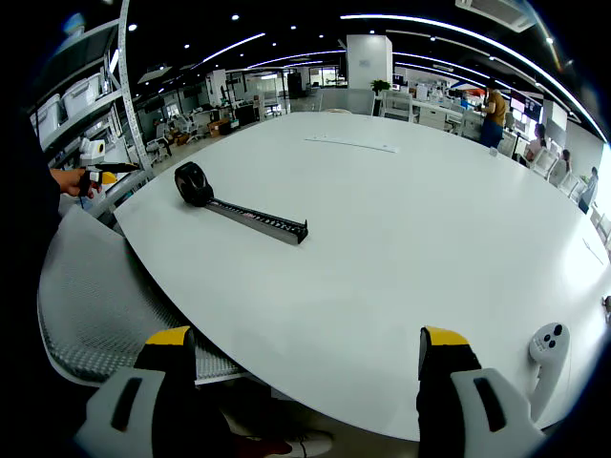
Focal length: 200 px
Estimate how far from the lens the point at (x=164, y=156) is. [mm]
Approximately 3434mm.
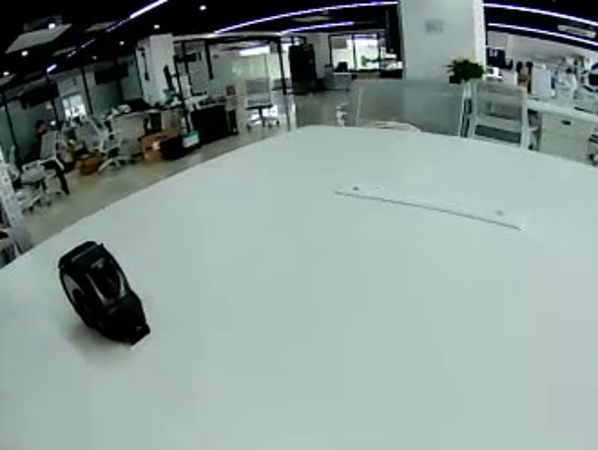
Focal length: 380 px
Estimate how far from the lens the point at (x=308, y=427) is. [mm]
Approximately 224mm.
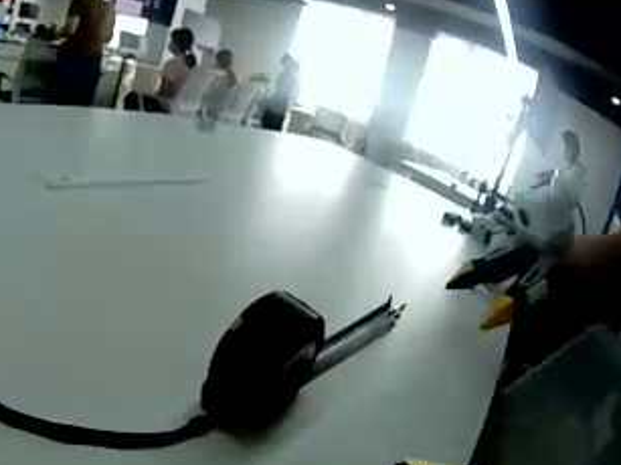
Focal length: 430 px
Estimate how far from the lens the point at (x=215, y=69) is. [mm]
Approximately 3536mm.
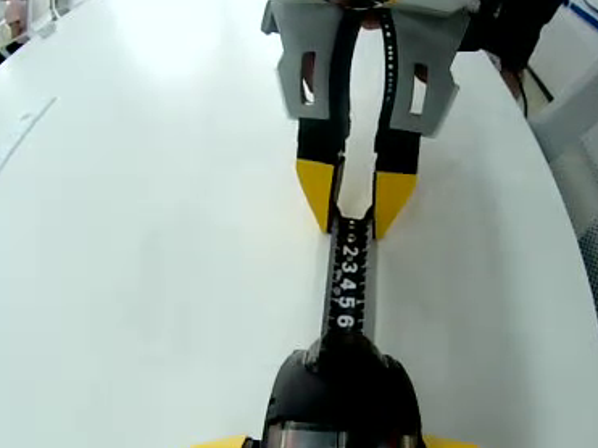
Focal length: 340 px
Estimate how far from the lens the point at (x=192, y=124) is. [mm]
Approximately 283mm.
